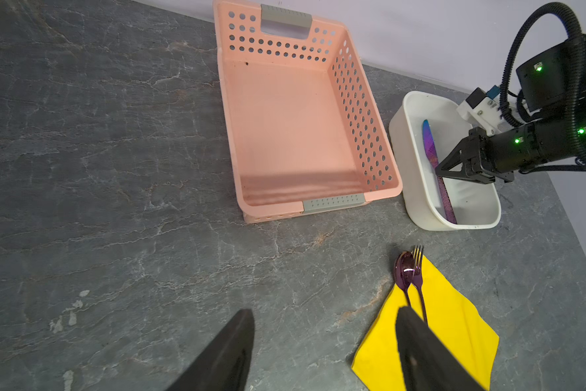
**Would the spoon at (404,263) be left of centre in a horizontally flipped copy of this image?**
Yes

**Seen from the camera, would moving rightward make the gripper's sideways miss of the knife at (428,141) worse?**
No

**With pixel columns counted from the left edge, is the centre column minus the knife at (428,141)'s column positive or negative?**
Negative

